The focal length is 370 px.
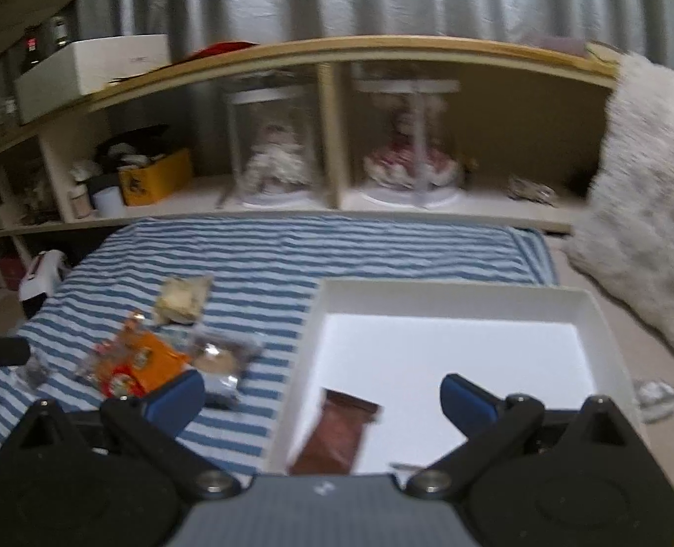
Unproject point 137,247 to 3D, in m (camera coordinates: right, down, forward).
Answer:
(-0.347, -0.048, 0.575)

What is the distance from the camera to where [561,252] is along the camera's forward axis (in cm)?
52.2

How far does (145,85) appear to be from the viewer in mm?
537

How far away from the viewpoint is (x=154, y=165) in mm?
730

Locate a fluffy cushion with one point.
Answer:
(659, 203)

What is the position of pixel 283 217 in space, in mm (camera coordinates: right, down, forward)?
(-91, -96, 623)

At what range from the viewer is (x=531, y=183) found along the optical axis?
24.05 inches

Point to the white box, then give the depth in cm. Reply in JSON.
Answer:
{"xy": [452, 297], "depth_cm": 39.5}

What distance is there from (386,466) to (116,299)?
421 mm

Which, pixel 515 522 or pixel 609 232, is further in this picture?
pixel 609 232

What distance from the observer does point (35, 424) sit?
0.201ft

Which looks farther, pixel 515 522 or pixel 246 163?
pixel 246 163

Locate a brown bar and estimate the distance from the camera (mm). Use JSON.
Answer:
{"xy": [339, 432], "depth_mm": 294}

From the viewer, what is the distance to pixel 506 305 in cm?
38.7

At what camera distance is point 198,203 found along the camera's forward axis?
72.1cm

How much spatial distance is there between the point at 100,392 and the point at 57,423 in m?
0.35

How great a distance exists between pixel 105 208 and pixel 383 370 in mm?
741

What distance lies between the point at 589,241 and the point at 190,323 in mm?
568

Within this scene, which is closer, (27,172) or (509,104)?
(509,104)

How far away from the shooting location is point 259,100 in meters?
0.55
